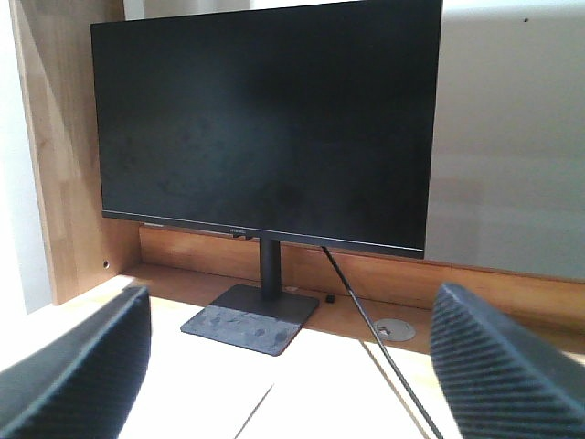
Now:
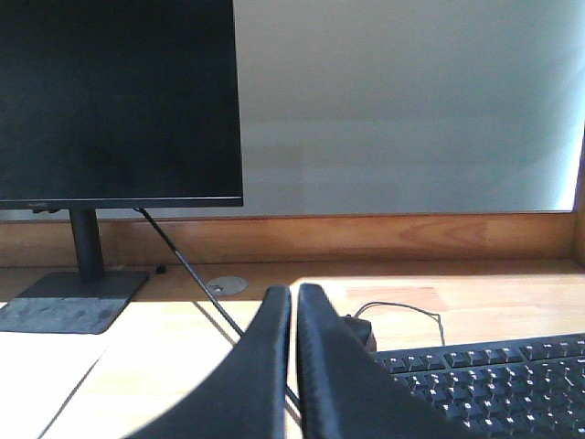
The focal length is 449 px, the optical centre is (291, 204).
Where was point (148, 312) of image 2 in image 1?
[318, 342]
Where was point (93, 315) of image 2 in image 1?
[271, 335]
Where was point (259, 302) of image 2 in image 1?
[427, 356]
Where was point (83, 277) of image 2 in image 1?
[263, 295]
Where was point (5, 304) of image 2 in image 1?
[201, 308]
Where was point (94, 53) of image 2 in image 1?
[300, 104]
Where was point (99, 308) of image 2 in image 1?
[276, 330]
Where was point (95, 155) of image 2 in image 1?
[290, 193]
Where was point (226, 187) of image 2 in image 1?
[408, 238]
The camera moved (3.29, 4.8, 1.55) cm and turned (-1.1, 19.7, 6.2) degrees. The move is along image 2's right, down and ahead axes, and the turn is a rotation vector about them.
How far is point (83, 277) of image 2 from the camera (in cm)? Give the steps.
Same point in image 1: (263, 295)
Lens distortion: small
Without the rotation = (263, 295) rotated by (1.1, -19.7, -6.2) degrees = (110, 305)
Parallax in y = 305 − 277 = 28 px
Pixels from centre = 305 − 204 = 101 px
Depth = (focal length × move down − pixels from centre × move ahead) ÷ parallax = (449 × 4.8 − 101 × 1.55) ÷ 28 = (2155.2 − 156.55) ÷ 28 = 1998.65 ÷ 28 = 71.4 cm
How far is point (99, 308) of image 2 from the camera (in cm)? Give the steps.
Same point in image 1: (276, 330)
Lens distortion: small
Without the rotation = (276, 330) rotated by (1.1, -19.7, -6.2) degrees = (129, 339)
Parallax in y = 339 − 308 = 31 px
Pixels from centre = 339 − 204 = 135 px
Depth = (focal length × move down − pixels from centre × move ahead) ÷ parallax = (449 × 4.8 − 135 × 1.55) ÷ 31 = (2155.2 − 209.25) ÷ 31 = 1945.95 ÷ 31 = 62.8 cm
